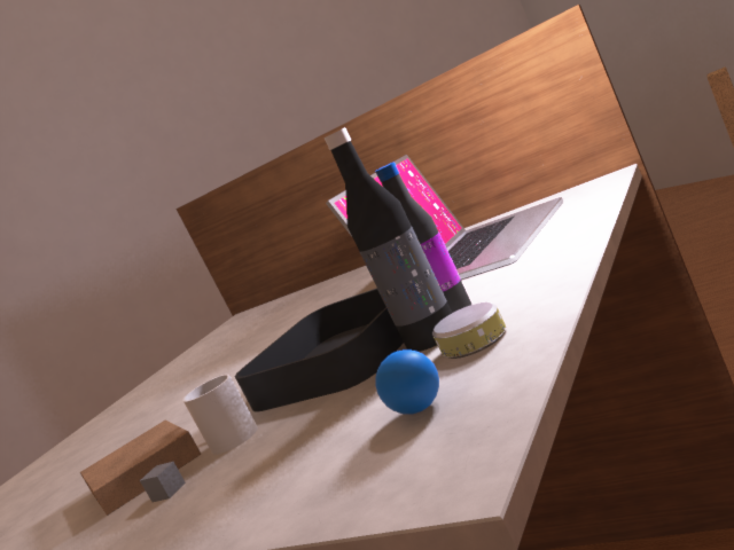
How far into the scene is the box at (135, 462), counting from the camera? (Unit: centimetres) Round it. Number only.
=> 94
is the camera less than 200 cm away from the can at (469, 330)
=> yes
Depth reading at the bin at (327, 366)? (Unit: centimetres) Round it. Number only.
=> 95
Now determine: the ball at (407, 382) or the surface at (582, 401), which is farther from the camera?
=> surface at (582, 401)
The surface at (432, 397) or the surface at (340, 159): which one is nearer the camera?
=> surface at (432, 397)
